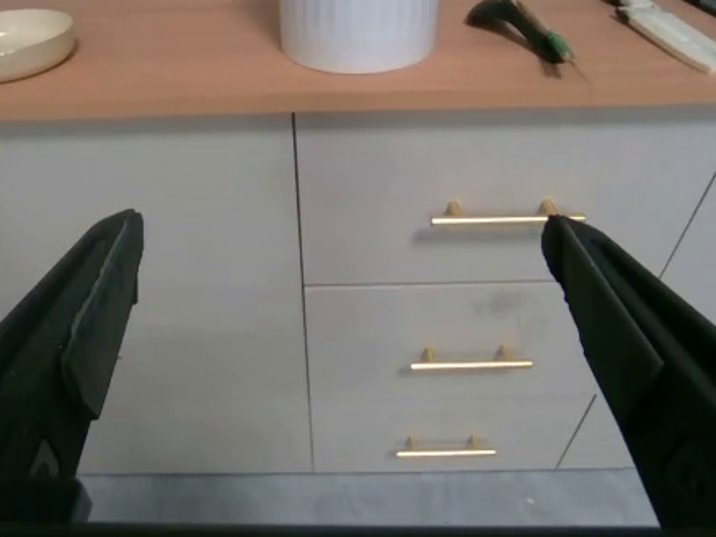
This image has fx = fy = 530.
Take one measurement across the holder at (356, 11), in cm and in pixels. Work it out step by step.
Actual size ≈ 14.2 cm
Edge pixels: (279, 11), (437, 11)
Size in the image = 437 − 279 = 158 px
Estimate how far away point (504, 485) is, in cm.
88.8
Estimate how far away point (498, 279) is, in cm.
60.5
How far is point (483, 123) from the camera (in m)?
0.47
